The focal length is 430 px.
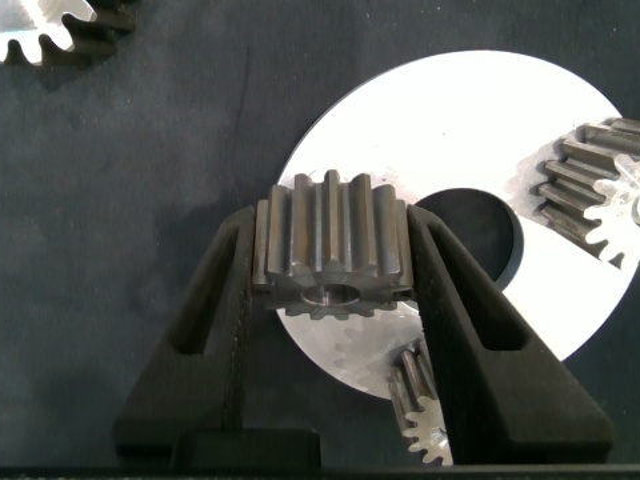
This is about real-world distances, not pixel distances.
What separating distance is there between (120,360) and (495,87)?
0.179 meters

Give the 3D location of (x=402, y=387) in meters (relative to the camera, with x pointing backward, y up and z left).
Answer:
(-0.165, -0.055, -0.030)

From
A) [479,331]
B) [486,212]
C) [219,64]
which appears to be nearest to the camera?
[479,331]

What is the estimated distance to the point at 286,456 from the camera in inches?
2.24

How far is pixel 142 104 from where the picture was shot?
144mm

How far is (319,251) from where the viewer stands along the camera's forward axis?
0.331 ft

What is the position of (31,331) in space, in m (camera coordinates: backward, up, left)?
(-0.174, -0.039, 0.123)

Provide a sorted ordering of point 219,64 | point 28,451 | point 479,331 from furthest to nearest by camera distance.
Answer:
point 28,451, point 219,64, point 479,331

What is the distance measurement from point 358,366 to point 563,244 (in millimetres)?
89

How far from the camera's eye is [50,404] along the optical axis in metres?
0.189

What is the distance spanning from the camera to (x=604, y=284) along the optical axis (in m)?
0.171

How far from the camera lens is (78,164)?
0.493 feet

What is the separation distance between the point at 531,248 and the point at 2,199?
0.197 metres

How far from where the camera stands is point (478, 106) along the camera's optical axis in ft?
0.467

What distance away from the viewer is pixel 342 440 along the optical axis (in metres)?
0.202

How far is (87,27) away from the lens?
12.1cm

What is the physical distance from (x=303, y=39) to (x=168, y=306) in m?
0.113

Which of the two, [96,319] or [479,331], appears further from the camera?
[96,319]

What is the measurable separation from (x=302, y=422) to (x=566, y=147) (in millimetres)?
152

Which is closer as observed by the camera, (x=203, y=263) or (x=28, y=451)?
(x=203, y=263)

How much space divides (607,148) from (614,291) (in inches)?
2.51

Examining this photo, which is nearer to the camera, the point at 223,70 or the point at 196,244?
the point at 223,70

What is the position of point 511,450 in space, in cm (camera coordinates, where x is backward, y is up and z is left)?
(-6.4, -3.0, -2.7)
